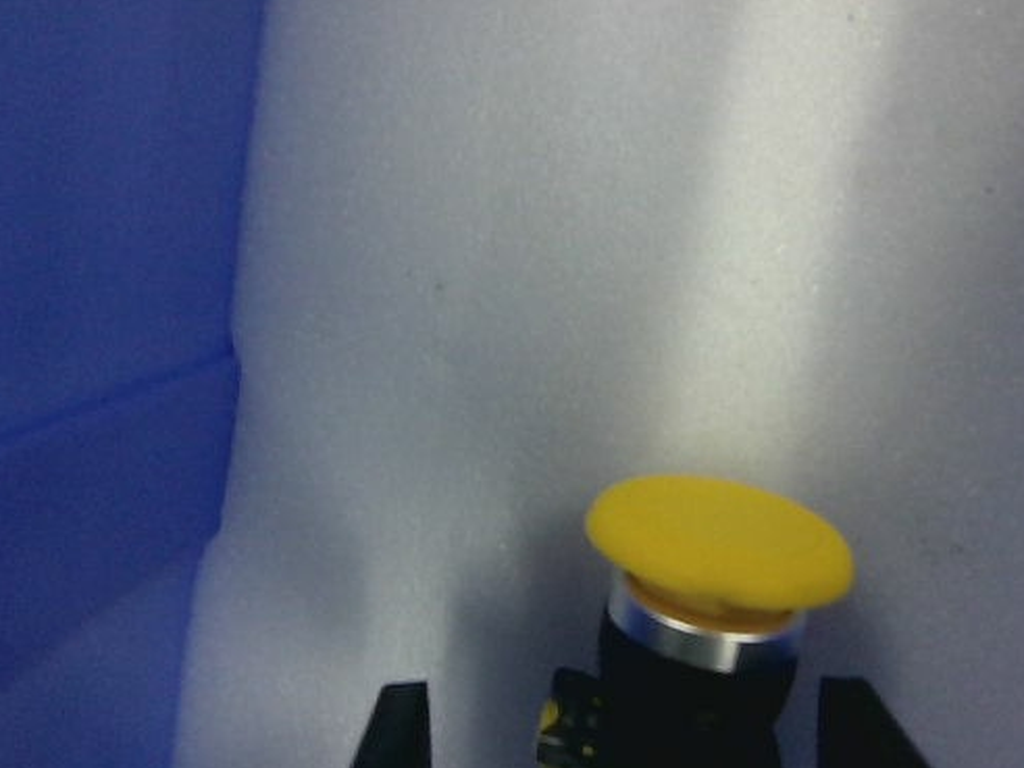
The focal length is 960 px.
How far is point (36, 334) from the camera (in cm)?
11.2
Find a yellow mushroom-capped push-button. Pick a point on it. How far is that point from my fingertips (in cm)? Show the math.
Where the fingertips would meet: pixel (625, 736), depth ≈ 16.0 cm
Yellow mushroom-capped push-button: pixel (721, 552), depth ≈ 14.2 cm
Ahead = object depth − fingertip depth = 14.2 − 16.0 = -1.8 cm
Right of the fingertips ≈ 1.3 cm
Down from the fingertips ≈ -3.4 cm
Straight-line distance = √(ahead² + right² + down²) = √((-1.8)² + 1.3² + (-3.4)²) = 4.1 cm
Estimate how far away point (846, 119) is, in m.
0.152
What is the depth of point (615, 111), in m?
0.154
